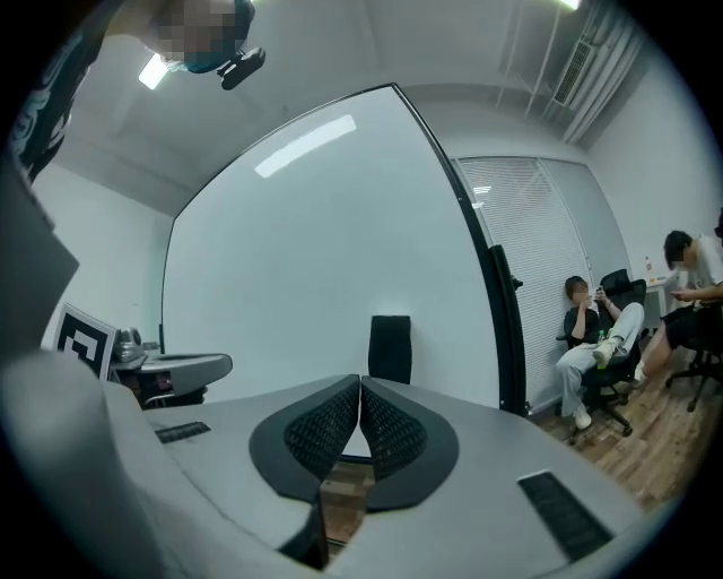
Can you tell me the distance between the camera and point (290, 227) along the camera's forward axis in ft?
1.04

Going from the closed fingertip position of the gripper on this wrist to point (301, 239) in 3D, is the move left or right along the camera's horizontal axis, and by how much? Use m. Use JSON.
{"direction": "left", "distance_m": 0.108}

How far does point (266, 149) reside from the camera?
0.40 meters

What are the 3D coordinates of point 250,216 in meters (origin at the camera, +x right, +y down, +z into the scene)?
(-0.279, -0.177, 0.363)

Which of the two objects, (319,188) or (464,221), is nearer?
(464,221)

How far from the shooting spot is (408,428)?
63 mm

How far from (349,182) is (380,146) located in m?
0.11

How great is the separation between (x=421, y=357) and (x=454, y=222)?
206 mm

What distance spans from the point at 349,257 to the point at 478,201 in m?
1.56

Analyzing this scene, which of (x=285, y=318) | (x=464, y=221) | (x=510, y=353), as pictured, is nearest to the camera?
(x=510, y=353)

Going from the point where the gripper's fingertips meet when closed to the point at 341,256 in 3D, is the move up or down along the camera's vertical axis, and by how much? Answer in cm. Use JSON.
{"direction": "up", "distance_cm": 10.5}

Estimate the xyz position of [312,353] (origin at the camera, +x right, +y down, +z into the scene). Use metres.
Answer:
(-0.084, 0.110, 0.268)

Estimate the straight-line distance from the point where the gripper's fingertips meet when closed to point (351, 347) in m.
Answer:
0.15

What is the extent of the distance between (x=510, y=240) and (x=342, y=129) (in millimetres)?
1488

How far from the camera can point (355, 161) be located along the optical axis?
0.30 metres

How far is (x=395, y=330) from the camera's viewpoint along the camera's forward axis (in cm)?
21.0

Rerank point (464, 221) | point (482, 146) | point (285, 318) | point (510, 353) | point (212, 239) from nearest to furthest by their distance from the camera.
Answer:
point (510, 353), point (464, 221), point (285, 318), point (212, 239), point (482, 146)

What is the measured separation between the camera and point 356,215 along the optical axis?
0.28 meters

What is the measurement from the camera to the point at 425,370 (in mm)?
218

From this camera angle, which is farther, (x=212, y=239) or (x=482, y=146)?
(x=482, y=146)

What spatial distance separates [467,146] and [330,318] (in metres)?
2.16

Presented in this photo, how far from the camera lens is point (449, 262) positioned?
228mm

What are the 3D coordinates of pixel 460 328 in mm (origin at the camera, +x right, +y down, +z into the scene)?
(134, 56, 213)

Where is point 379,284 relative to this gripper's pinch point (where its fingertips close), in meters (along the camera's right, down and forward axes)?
(0.032, -0.058, 0.146)

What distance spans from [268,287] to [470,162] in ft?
6.54

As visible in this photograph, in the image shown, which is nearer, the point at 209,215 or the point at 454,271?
the point at 454,271

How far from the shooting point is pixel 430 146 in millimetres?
259
